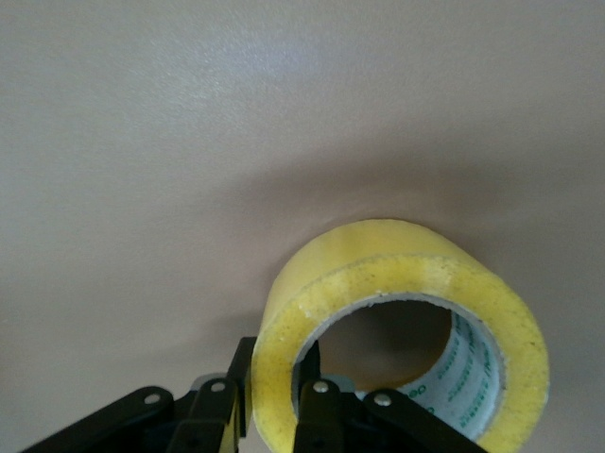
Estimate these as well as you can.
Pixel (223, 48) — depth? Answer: It's roughly 0.160 metres from the lens.
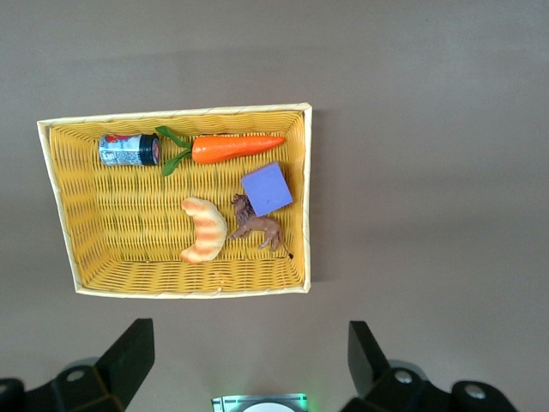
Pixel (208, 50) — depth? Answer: It's roughly 0.502 metres from the lens.
